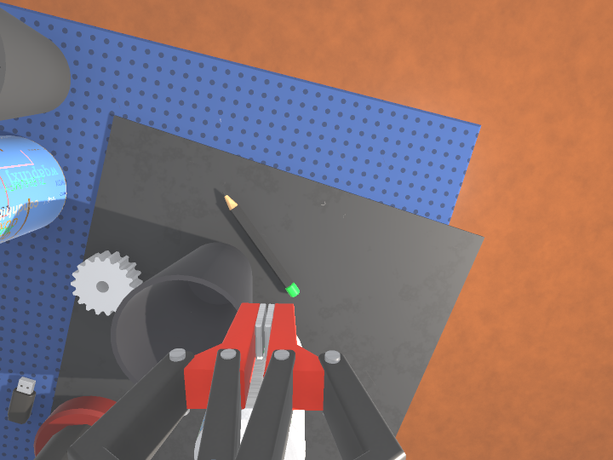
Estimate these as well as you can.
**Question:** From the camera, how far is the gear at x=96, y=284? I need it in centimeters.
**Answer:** 31.8 centimeters

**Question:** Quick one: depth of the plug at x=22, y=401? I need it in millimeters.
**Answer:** 355 millimeters

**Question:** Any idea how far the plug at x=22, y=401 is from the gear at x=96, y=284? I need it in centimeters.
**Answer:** 14.1 centimeters

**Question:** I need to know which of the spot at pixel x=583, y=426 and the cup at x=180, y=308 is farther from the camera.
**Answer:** The spot at pixel x=583, y=426

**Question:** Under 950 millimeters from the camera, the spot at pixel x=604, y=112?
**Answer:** No

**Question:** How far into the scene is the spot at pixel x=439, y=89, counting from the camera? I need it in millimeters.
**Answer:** 1167 millimeters

